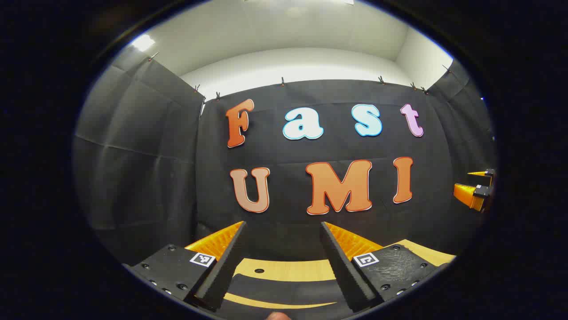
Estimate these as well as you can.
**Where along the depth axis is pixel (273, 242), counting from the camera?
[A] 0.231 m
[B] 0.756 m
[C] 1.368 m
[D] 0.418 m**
B

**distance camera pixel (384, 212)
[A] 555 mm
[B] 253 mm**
A

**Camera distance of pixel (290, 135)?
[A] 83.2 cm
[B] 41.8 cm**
A

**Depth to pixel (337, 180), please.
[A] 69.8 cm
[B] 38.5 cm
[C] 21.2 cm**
A

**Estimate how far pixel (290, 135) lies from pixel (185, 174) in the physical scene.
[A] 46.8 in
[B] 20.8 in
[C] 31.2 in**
C

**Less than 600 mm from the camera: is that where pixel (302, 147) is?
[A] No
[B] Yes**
A

